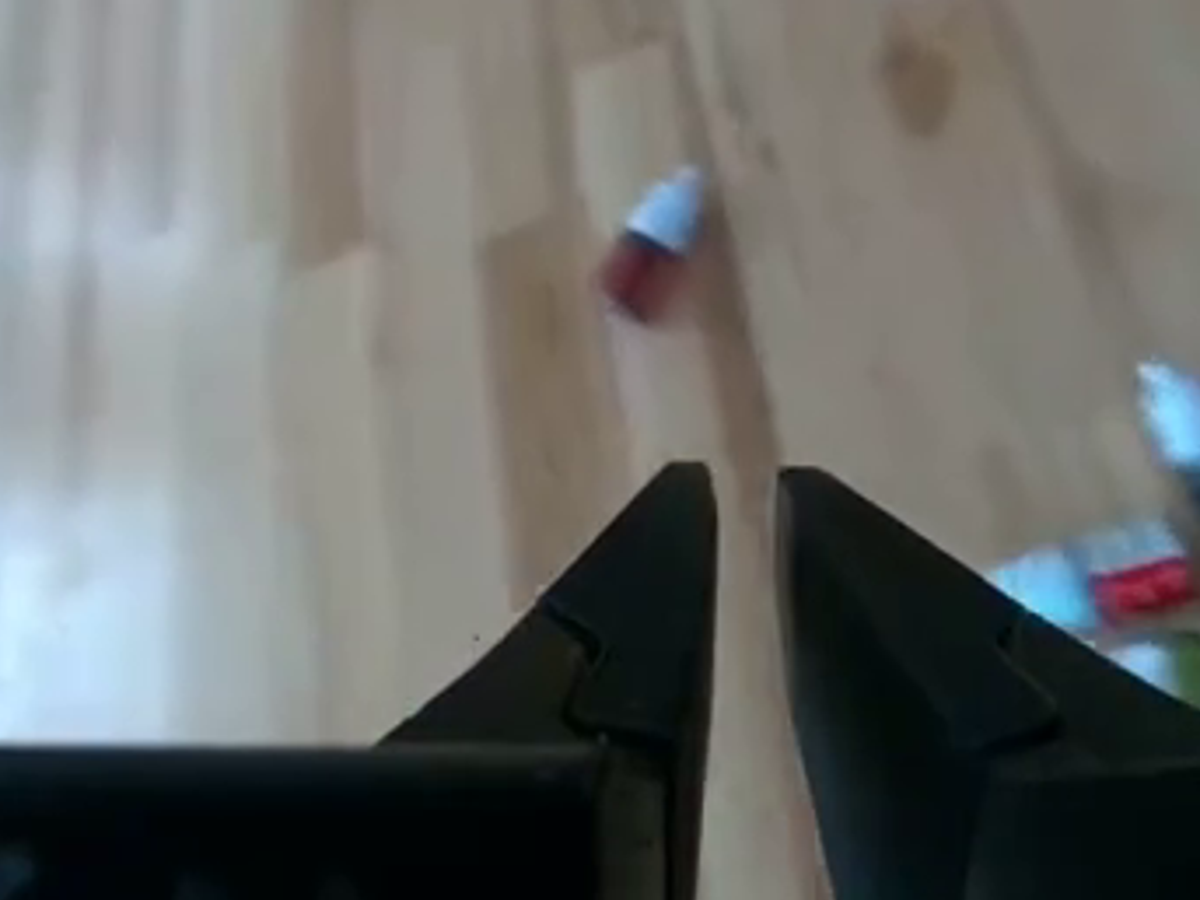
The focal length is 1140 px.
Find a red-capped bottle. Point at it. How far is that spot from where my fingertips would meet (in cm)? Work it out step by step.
Where the fingertips would meet: pixel (760, 528), depth: about 11.0 cm
Red-capped bottle: pixel (641, 267), depth: about 32.6 cm
Ahead = object depth - fingertip depth = 32.6 - 11.0 = 21.6 cm
Right of the fingertips: about -1.4 cm
Down from the fingertips: about -3.7 cm
Straight-line distance = sqrt(ahead^2 + right^2 + down^2) = sqrt(21.6^2 + (-1.4)^2 + (-3.7)^2) = 22.0 cm
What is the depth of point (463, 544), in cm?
33.7
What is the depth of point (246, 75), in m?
0.460
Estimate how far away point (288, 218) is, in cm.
42.0
